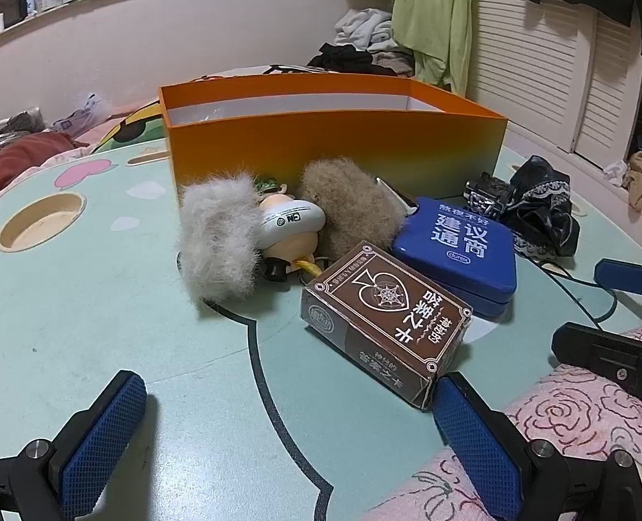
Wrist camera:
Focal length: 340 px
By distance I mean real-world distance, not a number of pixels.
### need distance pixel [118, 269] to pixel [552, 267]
About 28.0 centimetres

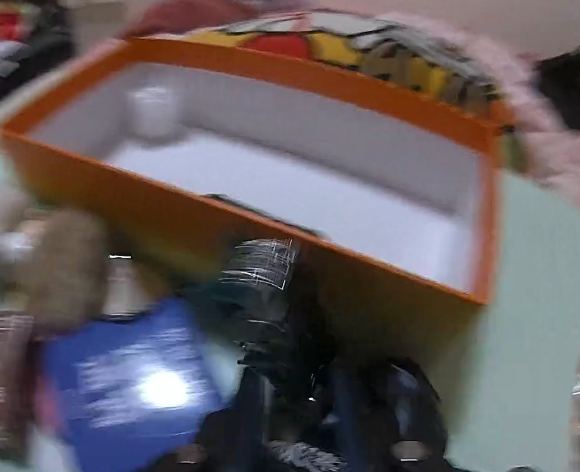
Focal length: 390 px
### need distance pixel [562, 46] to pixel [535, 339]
About 154.4 centimetres

